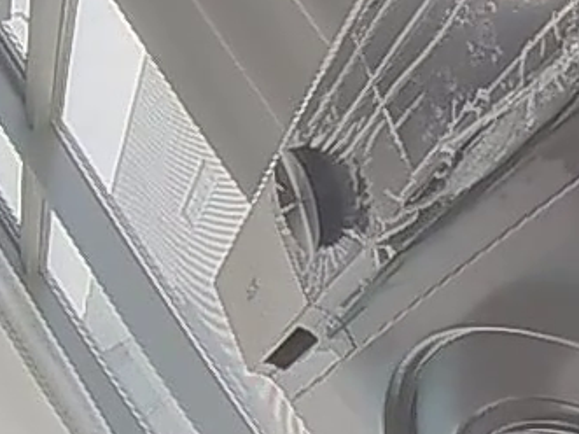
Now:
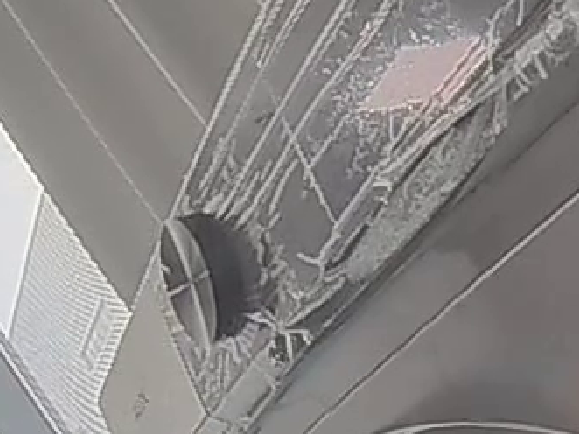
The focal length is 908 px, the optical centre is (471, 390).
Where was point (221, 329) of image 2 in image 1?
[322, 239]
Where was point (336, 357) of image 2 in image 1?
[417, 267]
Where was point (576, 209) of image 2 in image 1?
out of view
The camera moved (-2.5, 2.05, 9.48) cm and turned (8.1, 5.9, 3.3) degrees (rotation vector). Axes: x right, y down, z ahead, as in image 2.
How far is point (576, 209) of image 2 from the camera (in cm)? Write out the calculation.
Match in image 1: out of view, so can't triangulate
Estimated depth ≈ 24.9 cm
